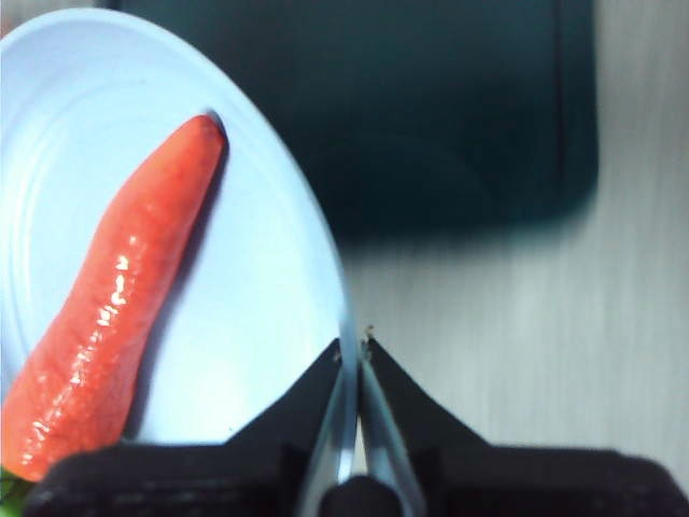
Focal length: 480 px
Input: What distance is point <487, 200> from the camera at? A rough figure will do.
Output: The depth is 0.21 metres.
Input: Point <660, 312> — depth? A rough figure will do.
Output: It's roughly 0.19 metres from the lens.
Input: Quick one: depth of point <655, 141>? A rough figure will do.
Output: About 0.18 metres.
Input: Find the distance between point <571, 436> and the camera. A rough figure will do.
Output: I'd say 0.20 metres.
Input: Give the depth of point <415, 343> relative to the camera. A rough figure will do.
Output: 0.23 metres, roughly.
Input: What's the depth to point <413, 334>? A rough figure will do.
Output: Point <413, 334> sits about 0.23 metres away.
